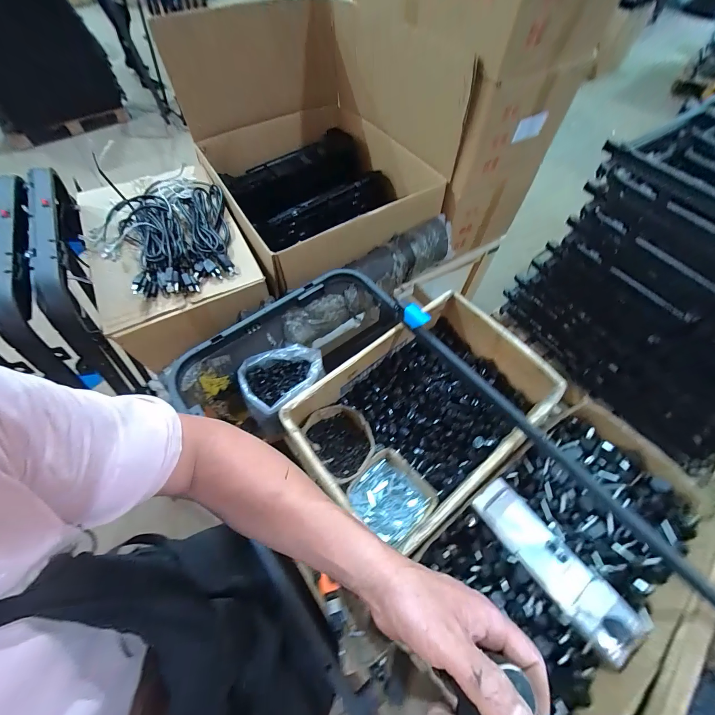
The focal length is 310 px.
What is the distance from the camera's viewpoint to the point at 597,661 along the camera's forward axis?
20.73 inches

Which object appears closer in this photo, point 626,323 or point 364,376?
point 364,376

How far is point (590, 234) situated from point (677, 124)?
405mm

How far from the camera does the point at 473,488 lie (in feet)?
1.92

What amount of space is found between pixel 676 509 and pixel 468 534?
41.1 cm

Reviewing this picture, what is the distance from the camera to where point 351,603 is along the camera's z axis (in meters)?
0.65

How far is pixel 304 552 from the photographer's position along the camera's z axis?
12.47 inches

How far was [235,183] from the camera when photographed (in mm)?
967

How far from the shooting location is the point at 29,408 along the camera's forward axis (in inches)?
8.49

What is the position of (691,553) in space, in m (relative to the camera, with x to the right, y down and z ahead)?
(0.618, 0.362, 0.581)

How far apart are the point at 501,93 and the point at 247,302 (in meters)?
0.70

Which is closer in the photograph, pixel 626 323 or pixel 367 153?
pixel 367 153

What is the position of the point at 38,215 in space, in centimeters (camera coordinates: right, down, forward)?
(-64.5, -28.7, 63.4)

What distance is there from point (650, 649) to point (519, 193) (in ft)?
3.70

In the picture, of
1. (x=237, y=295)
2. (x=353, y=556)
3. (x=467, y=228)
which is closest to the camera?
(x=353, y=556)

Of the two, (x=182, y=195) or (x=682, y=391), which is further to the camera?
(x=682, y=391)

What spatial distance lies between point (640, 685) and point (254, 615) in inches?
23.67

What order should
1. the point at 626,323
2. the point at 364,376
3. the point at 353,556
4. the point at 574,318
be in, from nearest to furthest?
the point at 353,556, the point at 364,376, the point at 626,323, the point at 574,318

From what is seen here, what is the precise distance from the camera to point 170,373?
2.178 ft

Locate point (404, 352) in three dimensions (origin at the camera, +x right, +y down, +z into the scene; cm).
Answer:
(12.4, -1.3, 82.9)

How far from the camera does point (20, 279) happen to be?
1.883 ft

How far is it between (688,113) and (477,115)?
92.4 cm

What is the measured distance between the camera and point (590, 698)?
50.0 centimetres
